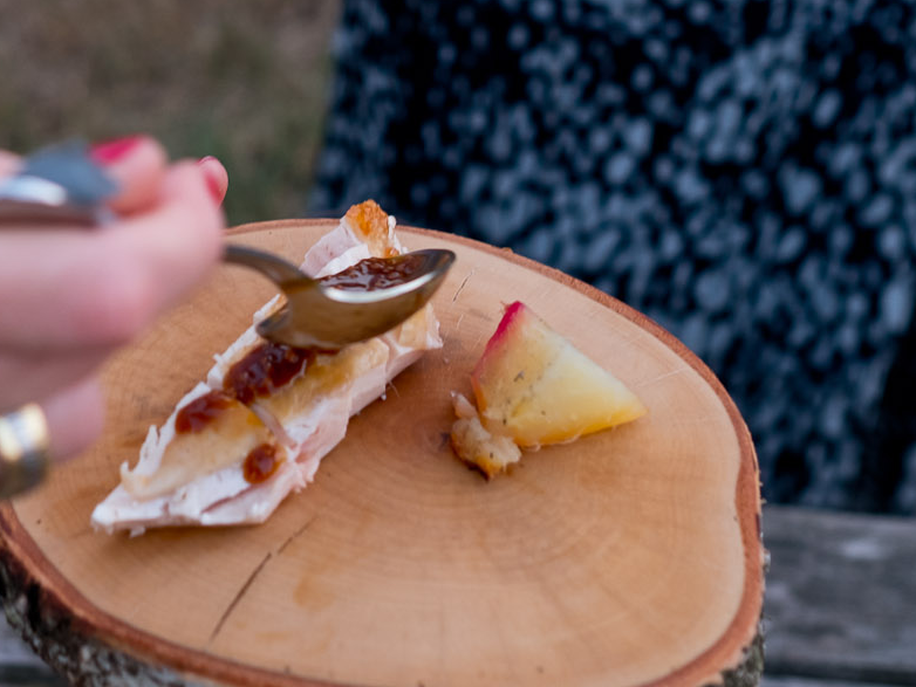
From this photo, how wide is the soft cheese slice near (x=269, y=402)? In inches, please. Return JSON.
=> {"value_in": 1.7}
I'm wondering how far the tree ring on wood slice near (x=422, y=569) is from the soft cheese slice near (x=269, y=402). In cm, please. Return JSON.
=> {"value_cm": 6.9}
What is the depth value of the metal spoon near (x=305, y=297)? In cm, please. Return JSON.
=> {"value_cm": 71.7}
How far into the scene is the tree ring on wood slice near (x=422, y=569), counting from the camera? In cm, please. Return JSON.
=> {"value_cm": 71.7}
